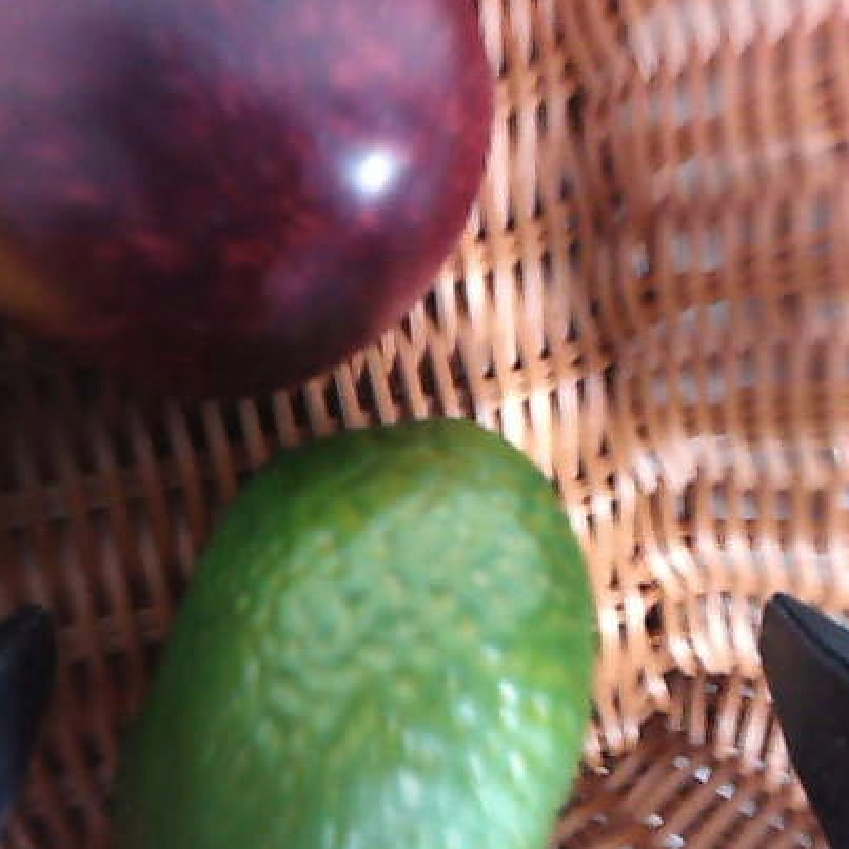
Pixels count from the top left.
How much does the wrist need to advance for the fingertips to be even with the brown wicker basket at 744,289?
1.3 inches
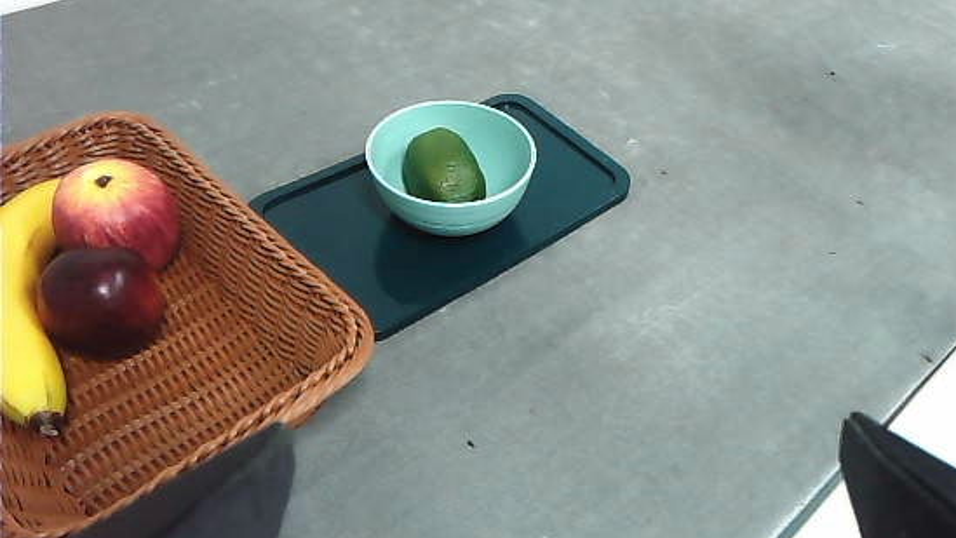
How much does the wrist need to advance for the fingertips to be even with the banana at 32,380?
10.3 inches
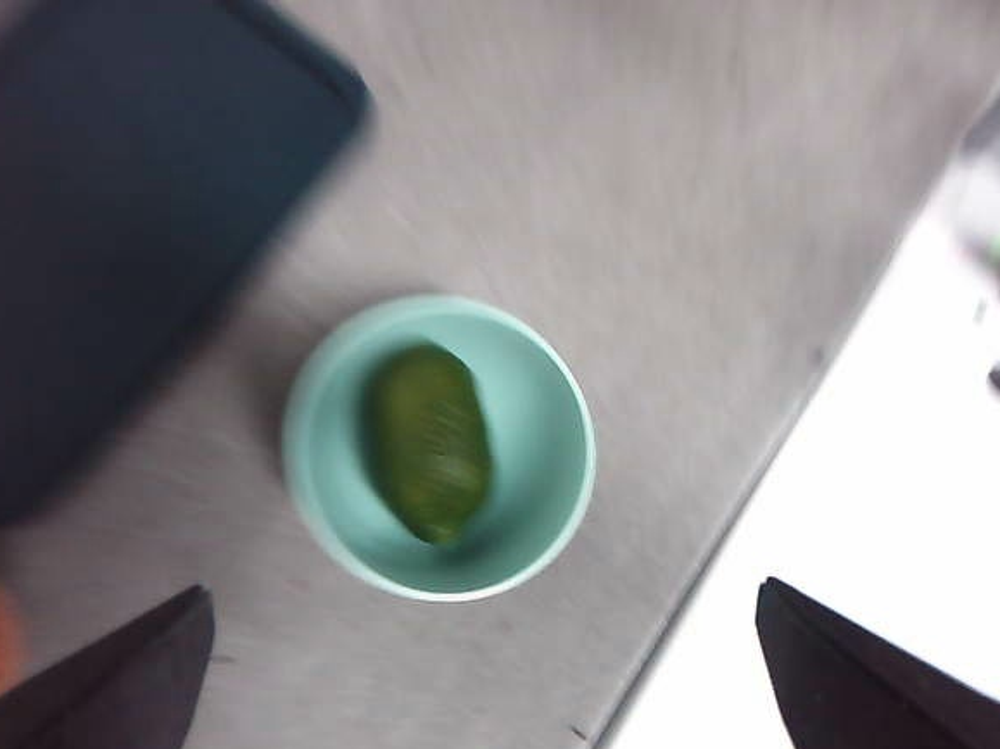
How much does the wrist need to advance for the fingertips to be even with the round mint-green bowl at 534,406?
8.7 inches
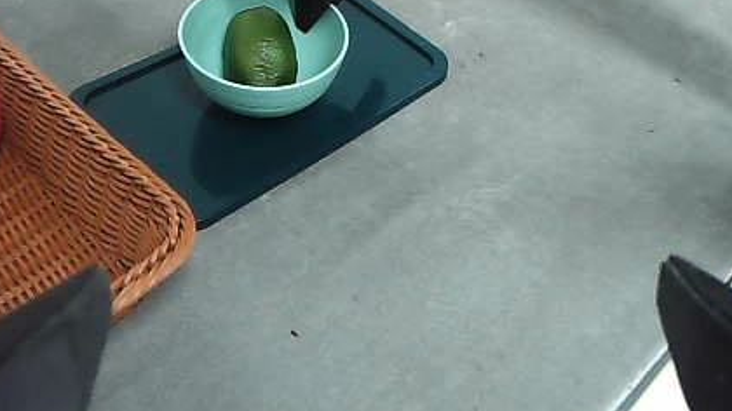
How much does the wrist need to advance for the fingertips to be even with the wicker basket at 79,204?
13.2 inches
